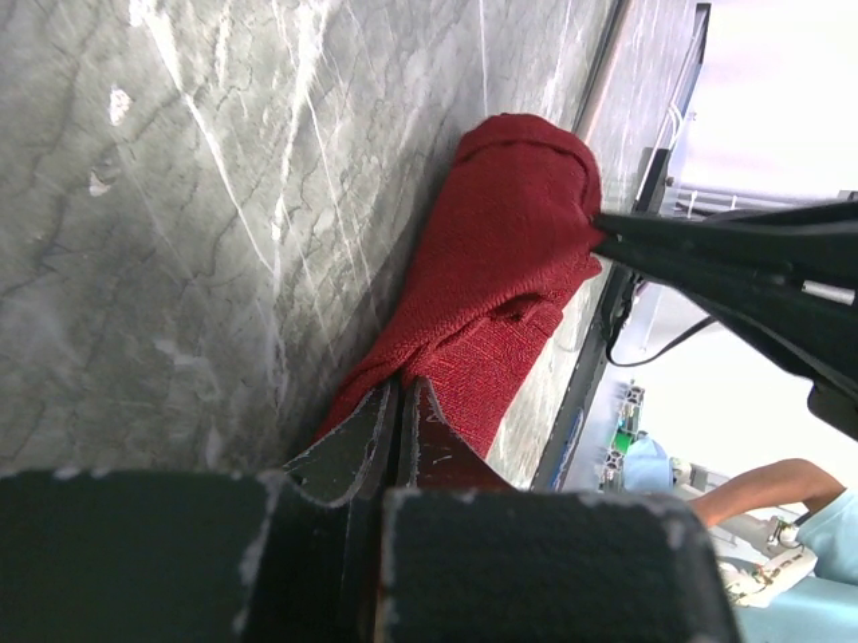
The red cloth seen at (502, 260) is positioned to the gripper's right.
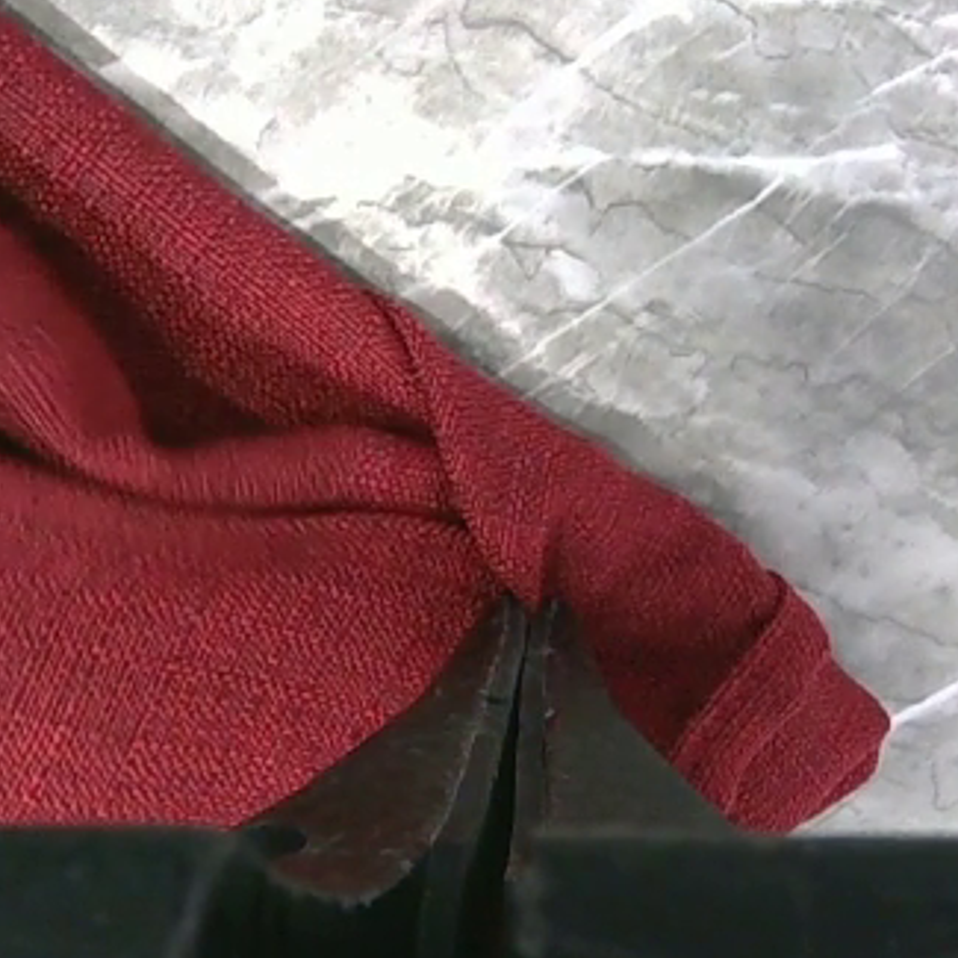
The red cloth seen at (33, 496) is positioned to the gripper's left.
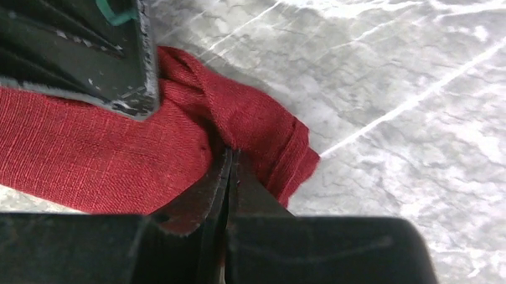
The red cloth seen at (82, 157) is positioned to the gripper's left.
